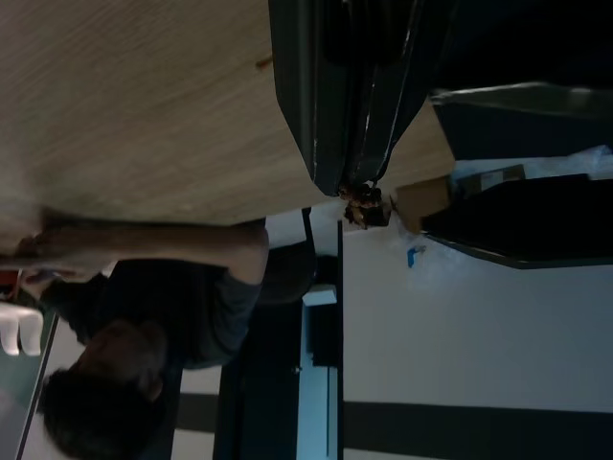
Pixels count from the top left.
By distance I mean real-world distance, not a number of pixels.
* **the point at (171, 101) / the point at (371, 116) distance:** 31cm
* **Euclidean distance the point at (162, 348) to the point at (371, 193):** 80cm
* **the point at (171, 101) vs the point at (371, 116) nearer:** the point at (371, 116)
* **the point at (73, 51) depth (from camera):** 28cm
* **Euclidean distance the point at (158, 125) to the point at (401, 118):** 35cm
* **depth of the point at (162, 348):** 79cm
